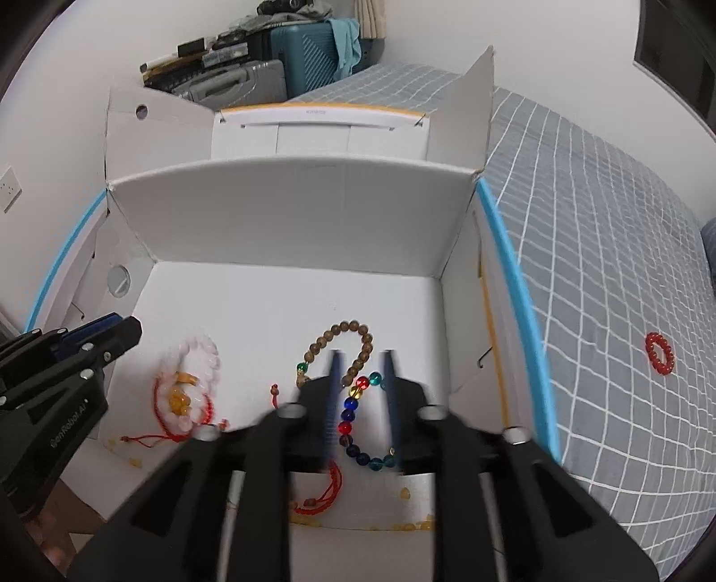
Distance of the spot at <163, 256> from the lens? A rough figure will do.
That's 249 millimetres.
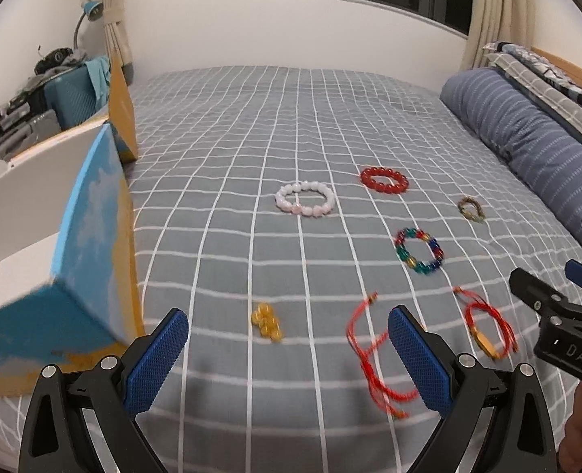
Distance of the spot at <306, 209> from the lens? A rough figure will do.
That's 274 millimetres.
